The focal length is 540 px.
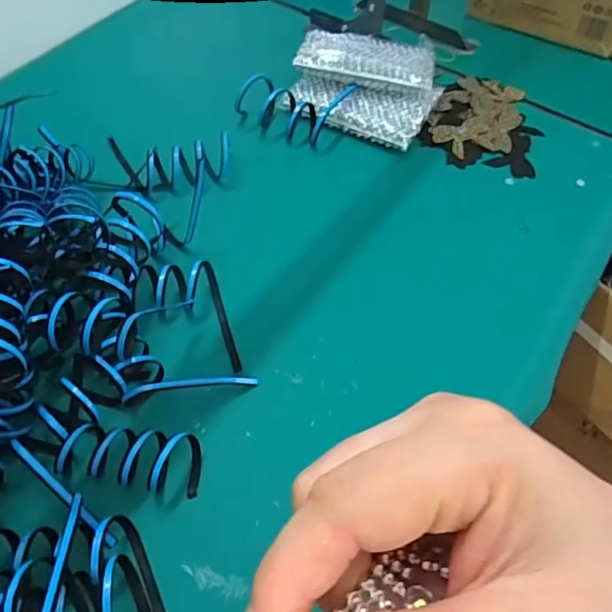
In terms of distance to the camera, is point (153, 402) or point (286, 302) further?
point (286, 302)

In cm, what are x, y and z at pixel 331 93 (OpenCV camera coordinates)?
(4.0, -32.9, 83.6)

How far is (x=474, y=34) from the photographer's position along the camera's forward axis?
1.014m

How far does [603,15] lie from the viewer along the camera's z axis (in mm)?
914

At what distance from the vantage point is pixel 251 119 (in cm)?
81.6

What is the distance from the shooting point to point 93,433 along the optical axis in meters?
0.541

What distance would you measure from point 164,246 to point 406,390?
34.2 cm

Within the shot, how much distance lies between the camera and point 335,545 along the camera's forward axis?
11.8 centimetres

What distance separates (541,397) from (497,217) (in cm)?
25.3

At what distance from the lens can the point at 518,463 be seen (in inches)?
4.85

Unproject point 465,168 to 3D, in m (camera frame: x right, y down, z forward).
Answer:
(0.233, -0.201, 0.788)

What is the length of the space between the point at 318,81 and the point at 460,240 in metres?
0.352

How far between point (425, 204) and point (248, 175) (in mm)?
253

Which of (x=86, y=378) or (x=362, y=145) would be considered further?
(x=362, y=145)

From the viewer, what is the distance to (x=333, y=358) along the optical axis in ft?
1.989

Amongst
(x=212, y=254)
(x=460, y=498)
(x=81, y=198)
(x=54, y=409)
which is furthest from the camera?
(x=212, y=254)

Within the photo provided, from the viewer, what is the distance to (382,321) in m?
0.636

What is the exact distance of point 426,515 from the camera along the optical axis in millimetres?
120

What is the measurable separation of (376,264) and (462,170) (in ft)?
0.742

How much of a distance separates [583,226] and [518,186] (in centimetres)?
10.3

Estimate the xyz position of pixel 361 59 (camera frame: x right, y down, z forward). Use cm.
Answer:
(8.3, -37.0, 81.3)

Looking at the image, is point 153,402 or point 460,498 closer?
point 460,498

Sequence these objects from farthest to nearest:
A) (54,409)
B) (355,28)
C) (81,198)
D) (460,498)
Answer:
(355,28) > (81,198) > (54,409) > (460,498)
